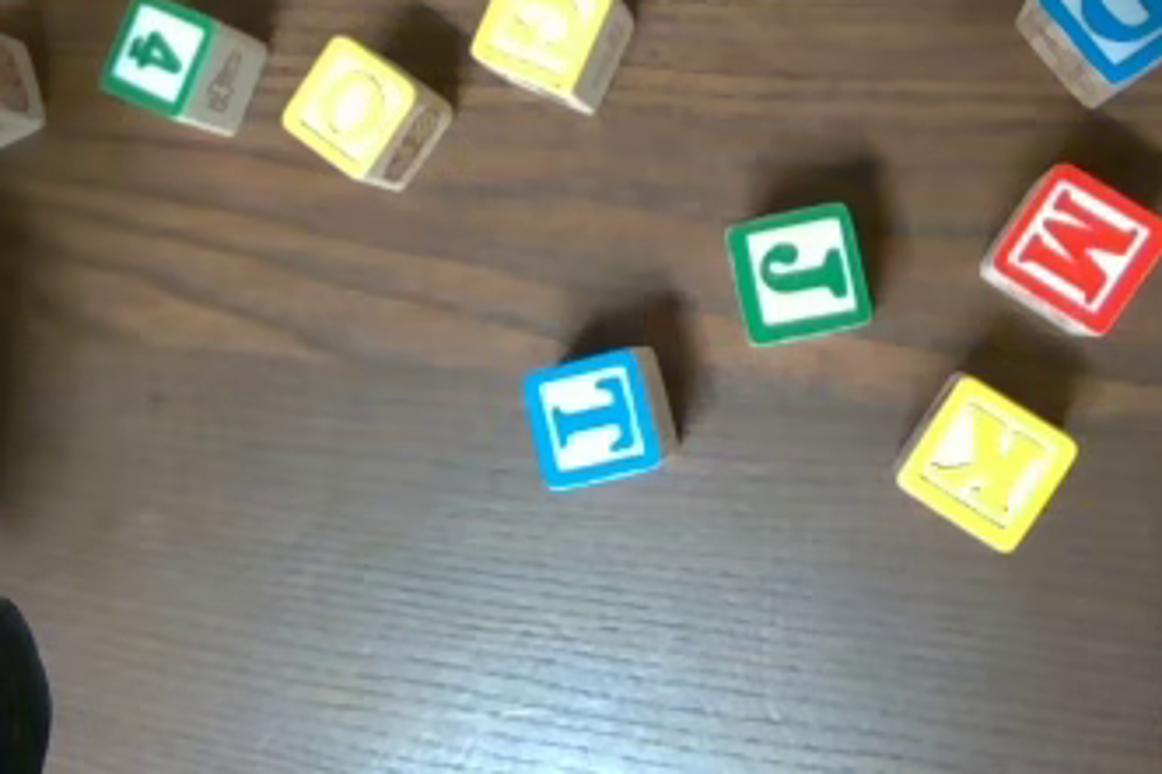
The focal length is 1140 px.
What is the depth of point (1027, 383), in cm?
28.7
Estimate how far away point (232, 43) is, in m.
0.328
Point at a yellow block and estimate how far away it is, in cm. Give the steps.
Location: (988, 460)
Edges: (926, 426), (1045, 501)
Size in pixels = √((1045 - 926)² + (501 - 426)²) = 141 px
True size ≈ 3.0 cm
Depth = focal length × true size / size in pixels = 1140 × 3.0 / 141 = 24.3 cm
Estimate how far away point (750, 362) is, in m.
0.304
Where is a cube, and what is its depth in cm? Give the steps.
Location: (365, 113)
Edges: (305, 77), (425, 157)
Size in pixels = √((425 - 305)² + (157 - 77)²) = 144 px
True size ≈ 3.9 cm
Depth = focal length × true size / size in pixels = 1140 × 3.9 / 144 = 30.9 cm
